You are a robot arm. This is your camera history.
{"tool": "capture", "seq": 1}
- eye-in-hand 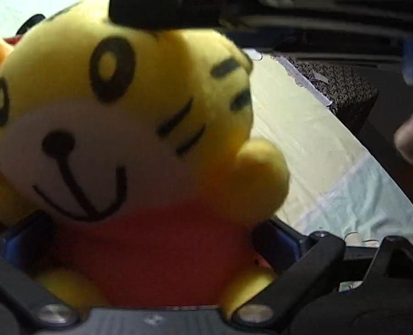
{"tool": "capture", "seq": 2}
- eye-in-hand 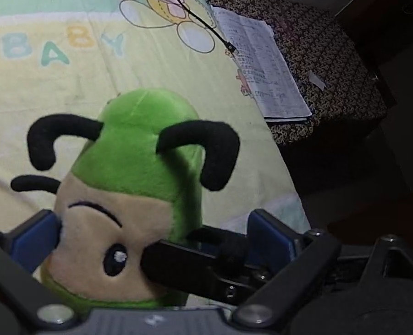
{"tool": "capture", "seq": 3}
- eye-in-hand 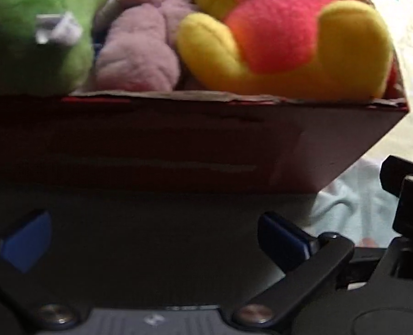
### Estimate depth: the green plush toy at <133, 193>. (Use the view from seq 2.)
13.6 cm

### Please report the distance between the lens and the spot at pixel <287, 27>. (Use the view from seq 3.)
15.1 cm

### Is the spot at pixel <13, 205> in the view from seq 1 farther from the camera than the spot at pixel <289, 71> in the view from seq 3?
no

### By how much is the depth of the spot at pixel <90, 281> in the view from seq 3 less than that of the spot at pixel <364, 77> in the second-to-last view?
91.0 cm

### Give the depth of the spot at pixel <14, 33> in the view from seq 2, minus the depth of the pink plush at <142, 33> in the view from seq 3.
17.1 cm

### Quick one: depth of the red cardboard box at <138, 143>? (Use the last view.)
16.6 cm

